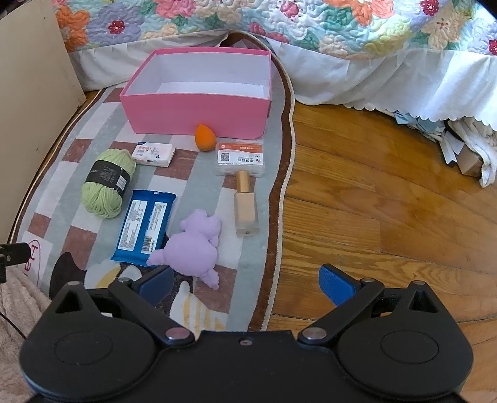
Q: How much is the width of the orange sponge, in centimeters? Round it.
A: 4 centimeters.
Q: what is distance of the blue wipes pack to the camera
Report lengths in centimeters. Round it.
A: 34 centimeters.
Q: Say the depth of the purple plush. Report lengths in centimeters. Round it.
A: 32 centimeters.
Q: Say how far the floral quilt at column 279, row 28 is from the orange label at column 240, row 158. Report lengths in centimeters. Round it.
A: 29 centimeters.
